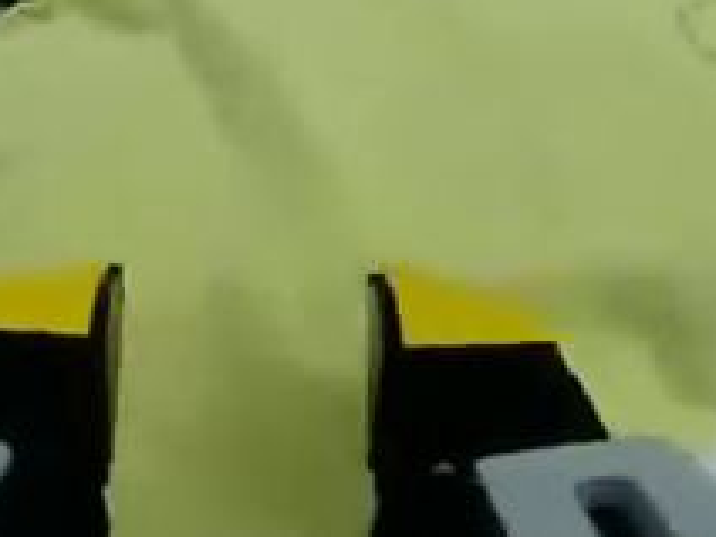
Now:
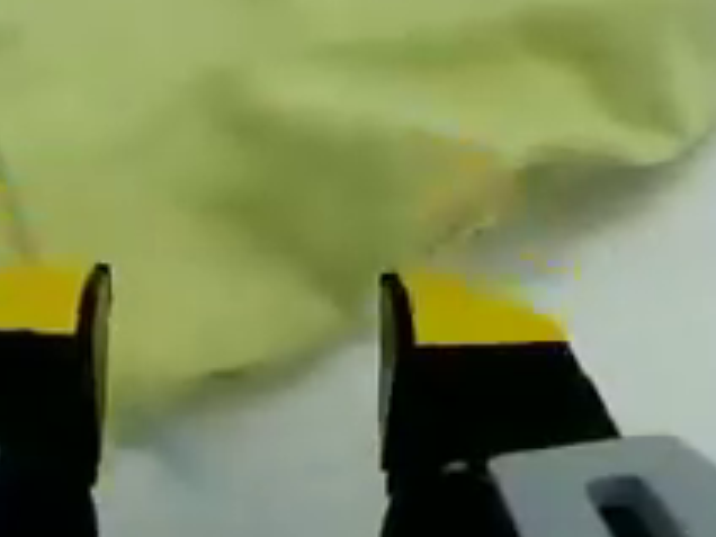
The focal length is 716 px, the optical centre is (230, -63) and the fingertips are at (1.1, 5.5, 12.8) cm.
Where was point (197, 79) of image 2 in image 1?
[200, 256]
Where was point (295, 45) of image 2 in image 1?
[315, 229]
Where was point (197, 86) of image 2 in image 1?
[200, 265]
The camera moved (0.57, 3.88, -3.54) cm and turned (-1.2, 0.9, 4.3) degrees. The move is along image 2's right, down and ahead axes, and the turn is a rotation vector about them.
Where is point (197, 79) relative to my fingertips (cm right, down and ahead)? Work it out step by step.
Same point in image 1: (200, 256)
Lens distortion: too large to triangulate
Depth ≈ 19.2 cm
Right of the camera = (x - centre x) * depth / focal length = (197 - 230) * 19.2 / 716 = -0.9 cm
Down from the camera = (y - centre y) * depth / focal length = (79 - (-63)) * 19.2 / 716 = 3.8 cm
Offset = (right, down, depth) - fingertips = (-0.9, 3.8, 19.2) - (1.1, 5.5, 12.8) = (-2.0, -1.7, 6.4) cm
Is that point where the fingertips would close? no
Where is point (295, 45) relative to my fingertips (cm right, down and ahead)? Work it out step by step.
Same point in image 1: (315, 229)
Lens distortion: too large to triangulate
Depth ≈ 19.9 cm
Right of the camera = (x - centre x) * depth / focal length = (295 - 230) * 19.9 / 716 = 1.8 cm
Down from the camera = (y - centre y) * depth / focal length = (45 - (-63)) * 19.9 / 716 = 3.0 cm
Offset = (right, down, depth) - fingertips = (1.8, 3.0, 19.9) - (1.1, 5.5, 12.8) = (0.7, -2.5, 7.1) cm
Is that point where the fingertips would close? no
